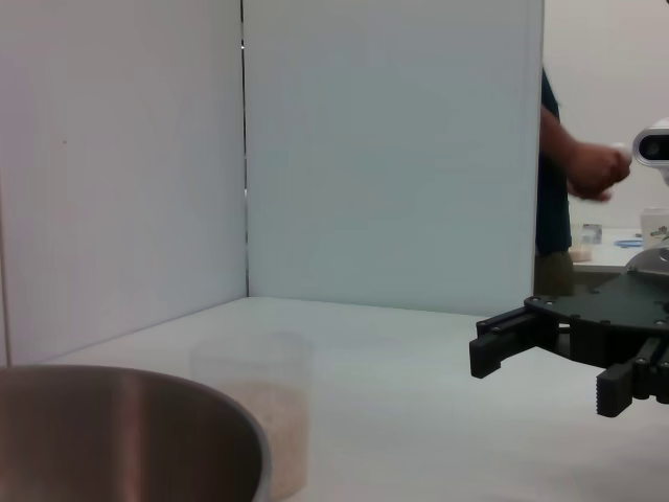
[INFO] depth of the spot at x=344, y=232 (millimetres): 858
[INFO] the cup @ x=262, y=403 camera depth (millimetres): 362
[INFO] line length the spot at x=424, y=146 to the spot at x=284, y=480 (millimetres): 546
